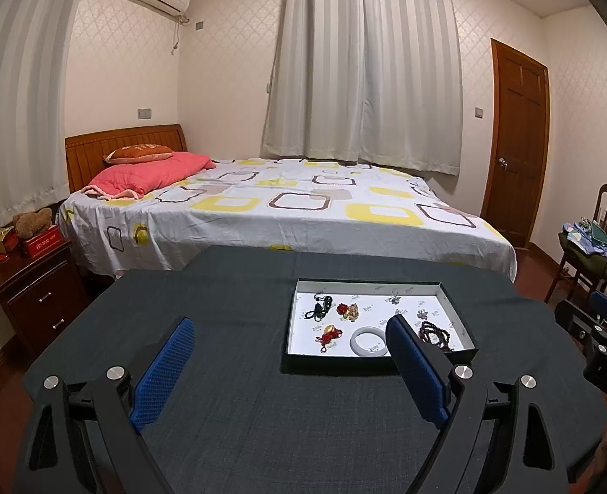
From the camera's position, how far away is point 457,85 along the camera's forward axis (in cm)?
155.2

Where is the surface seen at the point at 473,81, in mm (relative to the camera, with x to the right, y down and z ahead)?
(1500, -1431, 1537)

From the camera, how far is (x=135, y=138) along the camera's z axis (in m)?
1.481

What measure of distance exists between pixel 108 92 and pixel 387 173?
2.082 metres

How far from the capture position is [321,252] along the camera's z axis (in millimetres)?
773

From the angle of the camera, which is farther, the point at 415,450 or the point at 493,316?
the point at 493,316

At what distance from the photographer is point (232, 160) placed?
2.055m

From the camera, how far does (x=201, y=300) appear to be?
0.499 metres

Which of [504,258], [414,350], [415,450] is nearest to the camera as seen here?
[414,350]

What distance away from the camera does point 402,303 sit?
0.510 m

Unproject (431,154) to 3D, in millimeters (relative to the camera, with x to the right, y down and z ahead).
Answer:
(1043, -750, 1829)

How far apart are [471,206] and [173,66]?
3038mm

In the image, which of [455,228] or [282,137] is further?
[282,137]

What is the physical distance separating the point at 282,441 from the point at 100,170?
1702 millimetres

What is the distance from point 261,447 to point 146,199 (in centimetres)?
107.5

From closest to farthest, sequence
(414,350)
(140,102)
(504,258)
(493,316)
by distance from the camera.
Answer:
(414,350), (493,316), (504,258), (140,102)

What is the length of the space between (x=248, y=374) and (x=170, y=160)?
57.92 inches

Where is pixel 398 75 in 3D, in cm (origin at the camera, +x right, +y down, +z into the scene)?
(76.1, -133.7, 160.2)

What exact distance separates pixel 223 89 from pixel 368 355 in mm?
2294

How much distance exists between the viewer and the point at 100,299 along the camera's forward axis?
0.457m

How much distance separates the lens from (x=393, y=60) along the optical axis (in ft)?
5.107

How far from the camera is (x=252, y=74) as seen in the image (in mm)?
1810

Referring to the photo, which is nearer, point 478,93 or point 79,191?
point 79,191
